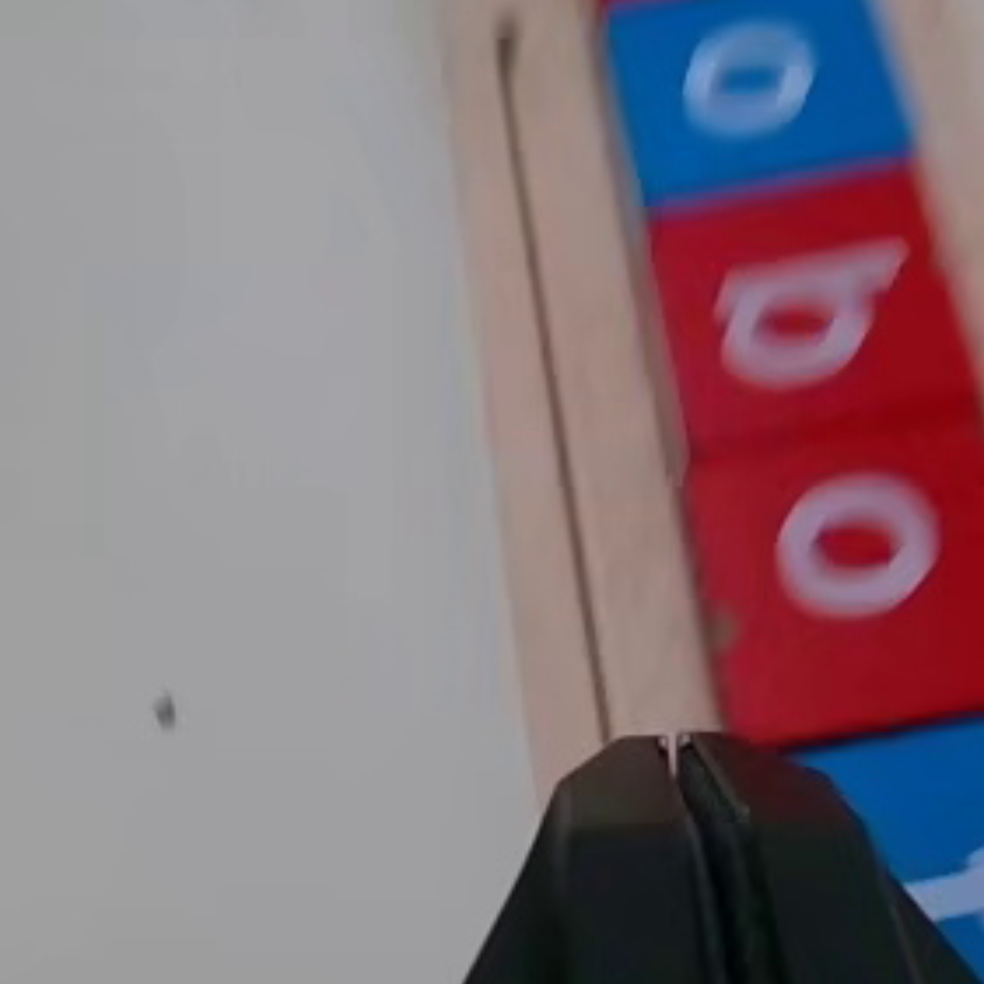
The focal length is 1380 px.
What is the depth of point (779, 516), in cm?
14.2
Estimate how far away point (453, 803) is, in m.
0.145
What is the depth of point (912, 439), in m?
0.143
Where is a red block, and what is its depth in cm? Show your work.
Location: (870, 600)
Edge pixels: (840, 439), (898, 728)
Apparent span = √((898 − 840)² + (728 − 439)²) = 295 px
Actual span ≈ 3.1 cm
Depth = focal length × actual span / apparent span = 1380 × 3.1 / 295 = 14.5 cm
